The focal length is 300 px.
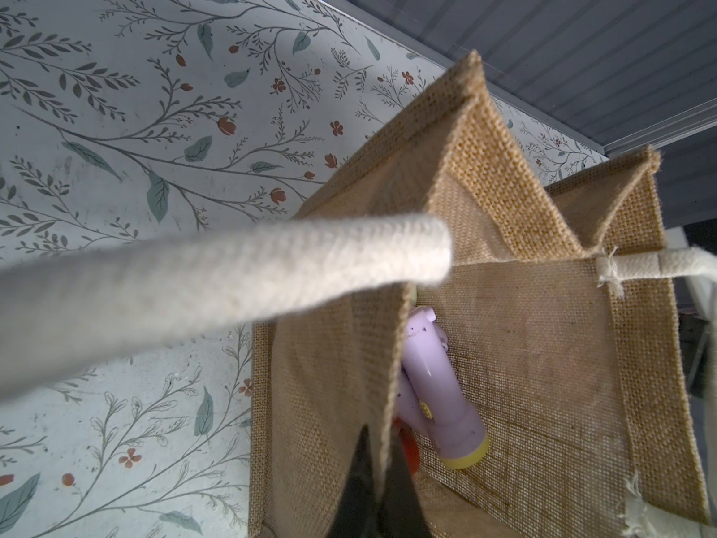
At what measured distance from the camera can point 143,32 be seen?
0.907ft

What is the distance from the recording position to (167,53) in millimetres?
283

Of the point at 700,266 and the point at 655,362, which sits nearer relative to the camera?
the point at 700,266

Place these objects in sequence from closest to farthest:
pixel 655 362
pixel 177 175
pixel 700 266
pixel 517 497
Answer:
pixel 700 266 < pixel 655 362 < pixel 517 497 < pixel 177 175

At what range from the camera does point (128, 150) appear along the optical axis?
0.260m

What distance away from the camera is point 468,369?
0.881 feet

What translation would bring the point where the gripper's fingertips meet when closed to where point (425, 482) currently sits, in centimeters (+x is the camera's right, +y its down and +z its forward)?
(5.5, 12.7, 16.9)

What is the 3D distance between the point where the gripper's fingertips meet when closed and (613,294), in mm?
170

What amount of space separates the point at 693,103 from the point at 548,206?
78.8cm

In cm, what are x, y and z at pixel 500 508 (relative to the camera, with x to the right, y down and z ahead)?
(11.1, 17.4, 22.7)

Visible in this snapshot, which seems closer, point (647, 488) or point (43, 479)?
point (647, 488)

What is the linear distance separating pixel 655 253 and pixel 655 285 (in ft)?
0.065

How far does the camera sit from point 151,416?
24.4 centimetres

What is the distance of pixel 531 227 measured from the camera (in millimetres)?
103

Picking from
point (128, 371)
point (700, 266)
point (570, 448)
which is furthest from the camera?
point (128, 371)

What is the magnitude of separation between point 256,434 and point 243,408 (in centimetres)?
2.4

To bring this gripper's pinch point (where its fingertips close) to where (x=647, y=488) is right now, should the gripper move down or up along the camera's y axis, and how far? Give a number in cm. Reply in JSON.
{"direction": "down", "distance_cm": 6.9}

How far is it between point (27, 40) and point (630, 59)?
747 mm

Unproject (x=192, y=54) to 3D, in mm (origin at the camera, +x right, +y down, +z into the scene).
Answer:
(-156, -190, 292)

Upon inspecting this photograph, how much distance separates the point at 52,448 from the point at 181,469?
0.083 meters

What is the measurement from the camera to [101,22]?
0.864 ft

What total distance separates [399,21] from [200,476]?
1.837ft

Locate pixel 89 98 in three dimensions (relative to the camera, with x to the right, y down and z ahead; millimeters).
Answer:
(-215, -128, 253)

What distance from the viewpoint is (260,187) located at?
1.000ft

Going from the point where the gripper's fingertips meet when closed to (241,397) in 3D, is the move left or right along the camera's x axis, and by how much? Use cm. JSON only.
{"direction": "left", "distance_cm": 10.9}

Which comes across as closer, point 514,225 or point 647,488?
point 514,225

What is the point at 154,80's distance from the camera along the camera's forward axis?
0.275 meters
